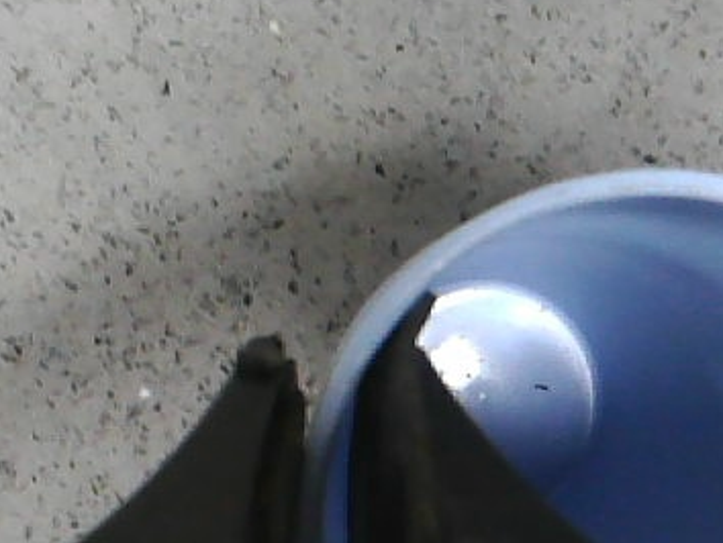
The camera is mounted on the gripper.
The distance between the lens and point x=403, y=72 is 23 cm.
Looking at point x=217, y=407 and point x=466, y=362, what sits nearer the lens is point x=217, y=407.
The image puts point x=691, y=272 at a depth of 15 cm.
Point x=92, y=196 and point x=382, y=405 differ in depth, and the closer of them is point x=382, y=405.
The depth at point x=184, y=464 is 9 cm.
